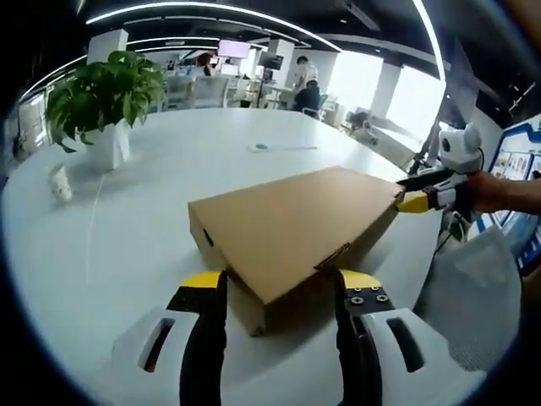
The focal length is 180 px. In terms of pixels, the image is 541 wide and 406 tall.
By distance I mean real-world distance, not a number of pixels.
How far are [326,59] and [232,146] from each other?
644.1 cm

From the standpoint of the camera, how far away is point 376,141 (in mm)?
3841

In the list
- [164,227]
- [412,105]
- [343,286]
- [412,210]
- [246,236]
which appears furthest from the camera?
[412,105]

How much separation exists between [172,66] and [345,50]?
19.297 ft

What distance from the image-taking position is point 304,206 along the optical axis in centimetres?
18.0

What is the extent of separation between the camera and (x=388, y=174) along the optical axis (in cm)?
67.3

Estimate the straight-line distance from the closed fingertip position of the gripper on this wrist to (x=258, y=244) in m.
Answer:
0.020

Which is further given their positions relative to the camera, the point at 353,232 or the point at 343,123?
the point at 343,123

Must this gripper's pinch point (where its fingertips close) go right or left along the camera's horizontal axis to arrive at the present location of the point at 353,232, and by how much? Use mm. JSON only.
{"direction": "right", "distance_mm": 66}

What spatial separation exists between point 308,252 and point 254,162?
1.295ft

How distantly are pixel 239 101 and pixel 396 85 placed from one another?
439.9cm

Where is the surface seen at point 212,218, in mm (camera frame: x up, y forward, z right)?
(-21, 157, -60)

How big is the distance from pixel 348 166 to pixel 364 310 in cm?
61.7

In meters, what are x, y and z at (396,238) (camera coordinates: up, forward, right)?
(-0.102, 0.354, 0.281)

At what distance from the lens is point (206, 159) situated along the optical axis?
445mm

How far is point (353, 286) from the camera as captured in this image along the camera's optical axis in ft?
0.275

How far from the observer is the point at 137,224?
9.34 inches

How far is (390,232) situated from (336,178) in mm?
239

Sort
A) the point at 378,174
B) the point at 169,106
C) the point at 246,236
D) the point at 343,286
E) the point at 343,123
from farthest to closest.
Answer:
the point at 343,123 > the point at 169,106 > the point at 378,174 > the point at 246,236 > the point at 343,286

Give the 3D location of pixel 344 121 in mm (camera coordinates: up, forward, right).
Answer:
(2146, 4599, 1901)

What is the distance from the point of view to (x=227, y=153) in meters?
0.494

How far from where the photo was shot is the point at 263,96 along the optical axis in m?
4.123

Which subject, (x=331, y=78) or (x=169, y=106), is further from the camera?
(x=331, y=78)

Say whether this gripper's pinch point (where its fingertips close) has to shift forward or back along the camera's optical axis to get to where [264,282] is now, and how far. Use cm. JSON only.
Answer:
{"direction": "back", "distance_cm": 2.7}

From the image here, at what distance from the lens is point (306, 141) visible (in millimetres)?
722

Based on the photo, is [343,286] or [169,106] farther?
[169,106]

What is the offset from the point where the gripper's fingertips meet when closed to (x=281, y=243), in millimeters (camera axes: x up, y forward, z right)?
(17, 3, 5)
